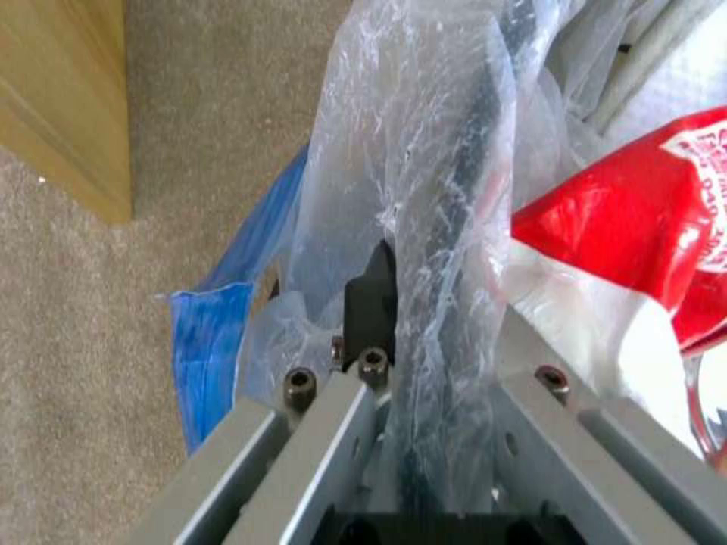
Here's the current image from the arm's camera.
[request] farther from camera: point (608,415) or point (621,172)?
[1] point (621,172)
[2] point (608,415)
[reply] 1
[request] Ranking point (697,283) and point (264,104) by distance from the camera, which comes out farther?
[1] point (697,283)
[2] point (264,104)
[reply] 2
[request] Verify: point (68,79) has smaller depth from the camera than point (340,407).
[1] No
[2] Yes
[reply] 1
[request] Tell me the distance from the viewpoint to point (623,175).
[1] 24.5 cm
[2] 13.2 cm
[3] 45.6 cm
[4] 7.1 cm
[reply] 2
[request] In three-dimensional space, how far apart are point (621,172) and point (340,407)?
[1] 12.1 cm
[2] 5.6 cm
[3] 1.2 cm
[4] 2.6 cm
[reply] 1
